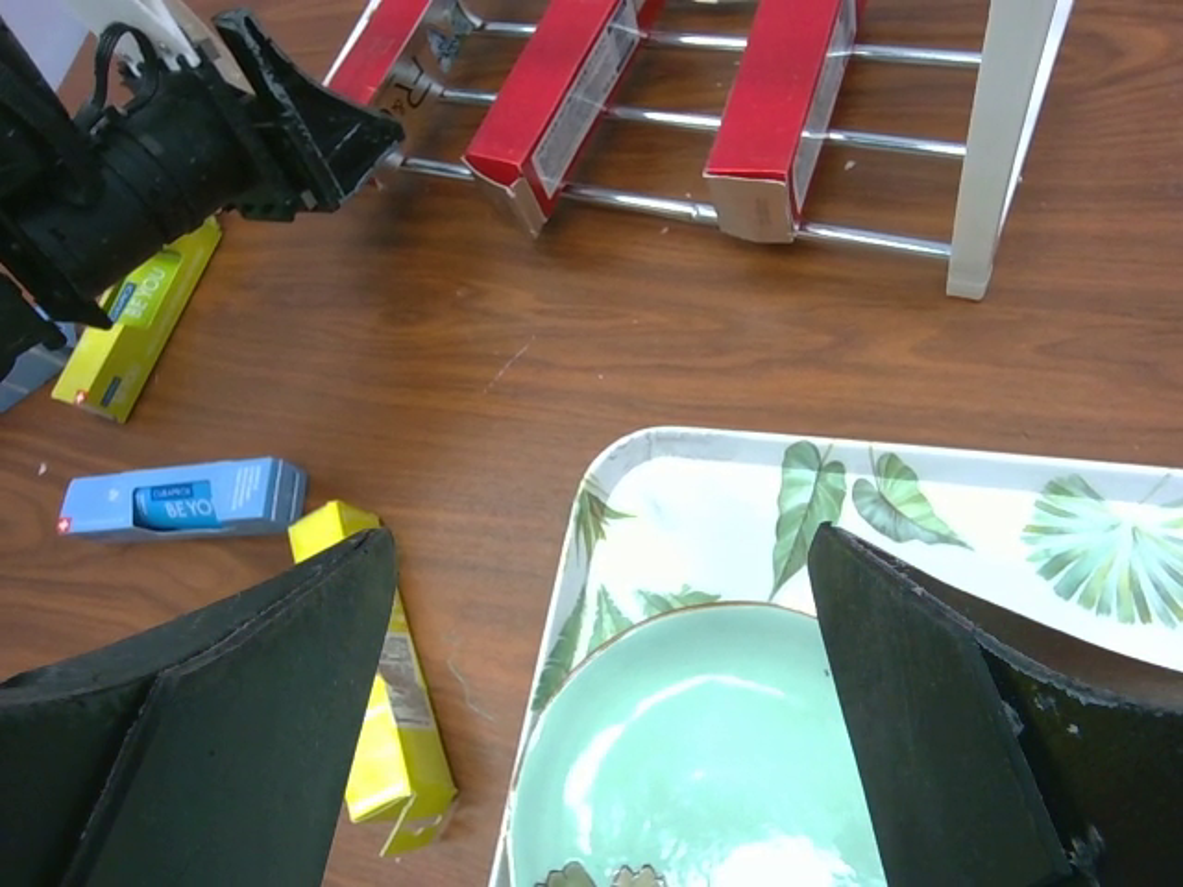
In the picture, would the blue box at x=244, y=498 be moved right or left to get to the red toothpaste box at x=561, y=84?
A: right
B: left
Answer:
A
Is the blue box at x=244, y=498 under 0.11 metres wide?
A: Yes
B: No
Answer:
A
Image-space vertical direction of the blue box at x=244, y=498 relative to the red toothpaste box at x=561, y=84: up or down?
A: up
B: down
Answer:
B
